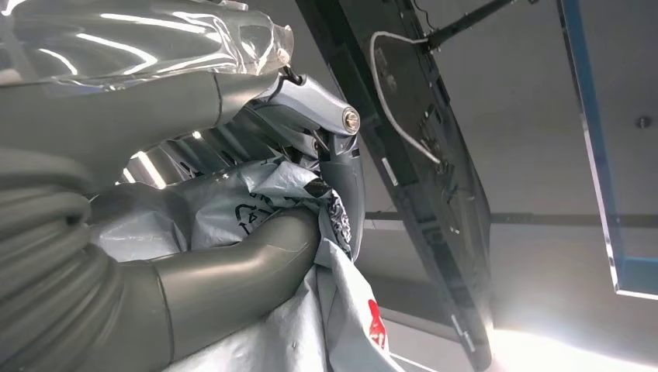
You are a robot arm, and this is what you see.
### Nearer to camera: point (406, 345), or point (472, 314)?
Point (472, 314)

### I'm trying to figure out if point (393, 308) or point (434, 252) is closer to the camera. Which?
Point (434, 252)

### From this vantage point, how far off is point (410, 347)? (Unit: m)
2.75 m

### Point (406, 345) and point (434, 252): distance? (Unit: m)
2.49 m

